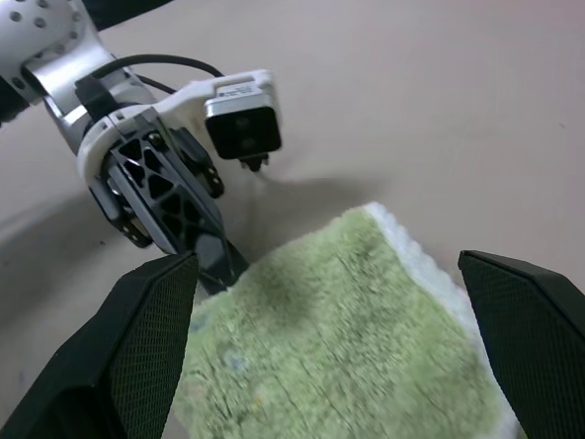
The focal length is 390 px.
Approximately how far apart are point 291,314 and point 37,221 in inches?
8.41

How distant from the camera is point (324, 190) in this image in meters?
0.247

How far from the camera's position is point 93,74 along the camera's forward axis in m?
0.219

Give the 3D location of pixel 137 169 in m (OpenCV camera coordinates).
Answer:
(-0.072, -0.023, 0.180)

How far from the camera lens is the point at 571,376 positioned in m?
0.063

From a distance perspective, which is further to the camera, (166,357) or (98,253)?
(98,253)

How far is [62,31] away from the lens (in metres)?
0.224

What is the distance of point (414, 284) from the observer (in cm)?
18.4

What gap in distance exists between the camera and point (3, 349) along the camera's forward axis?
0.216 m

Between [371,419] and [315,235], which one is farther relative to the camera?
[315,235]

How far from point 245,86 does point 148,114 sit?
2.06 inches

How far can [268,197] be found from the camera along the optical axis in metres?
0.252

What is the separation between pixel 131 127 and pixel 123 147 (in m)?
0.014

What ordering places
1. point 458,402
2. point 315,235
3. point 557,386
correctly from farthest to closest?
point 315,235
point 458,402
point 557,386

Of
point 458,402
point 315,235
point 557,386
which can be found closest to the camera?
point 557,386

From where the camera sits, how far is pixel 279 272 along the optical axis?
0.663ft

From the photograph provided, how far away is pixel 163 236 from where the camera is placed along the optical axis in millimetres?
168

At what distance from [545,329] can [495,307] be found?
0.017 m

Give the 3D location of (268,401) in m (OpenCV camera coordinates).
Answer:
(-0.010, 0.078, 0.165)

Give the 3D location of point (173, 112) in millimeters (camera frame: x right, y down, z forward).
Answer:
(-63, -57, 206)

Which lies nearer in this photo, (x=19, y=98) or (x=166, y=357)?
(x=166, y=357)

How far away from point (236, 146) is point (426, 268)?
4.66 inches
